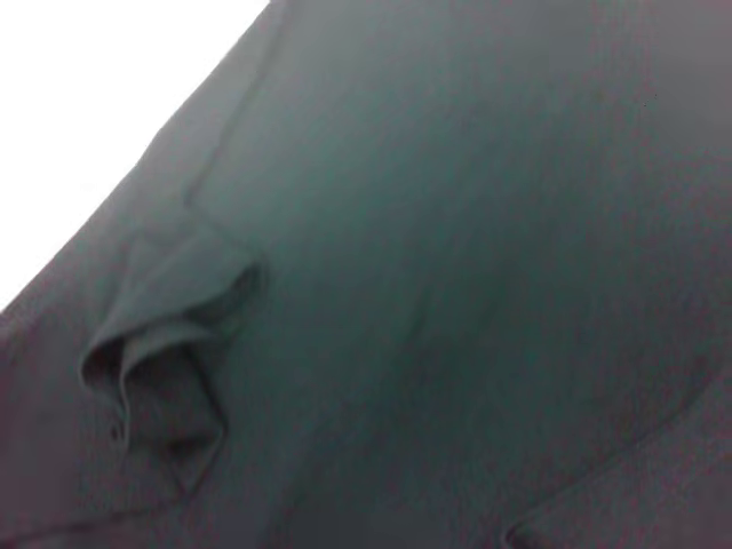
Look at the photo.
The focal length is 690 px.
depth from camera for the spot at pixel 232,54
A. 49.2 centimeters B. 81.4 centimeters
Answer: A
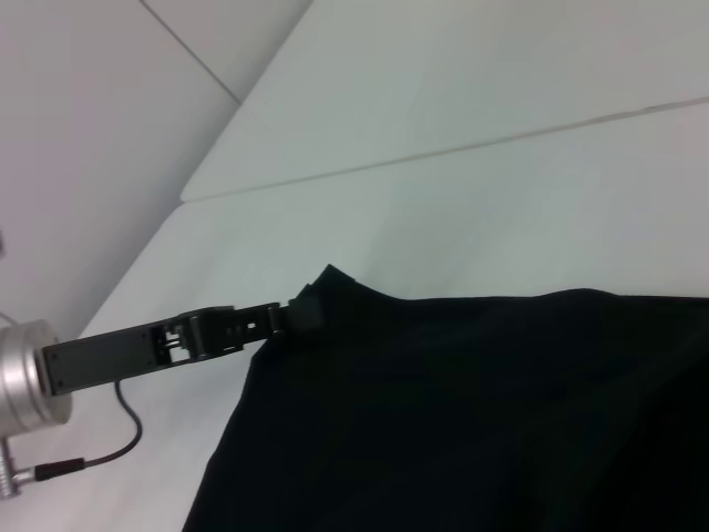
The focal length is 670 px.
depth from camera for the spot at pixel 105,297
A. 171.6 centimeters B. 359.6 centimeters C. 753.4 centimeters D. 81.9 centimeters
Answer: D
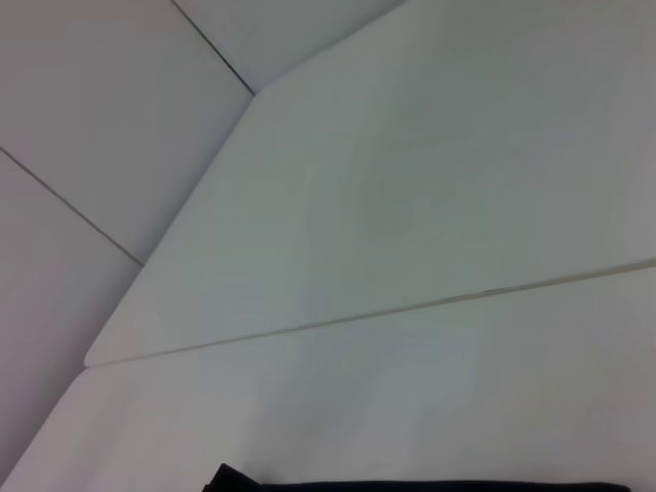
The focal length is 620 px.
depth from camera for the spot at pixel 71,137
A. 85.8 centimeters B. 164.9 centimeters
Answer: A
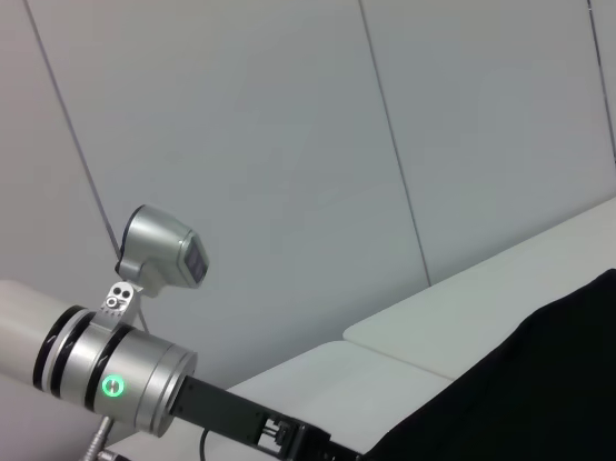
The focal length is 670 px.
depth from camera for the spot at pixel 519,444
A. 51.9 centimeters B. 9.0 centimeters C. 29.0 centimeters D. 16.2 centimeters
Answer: A
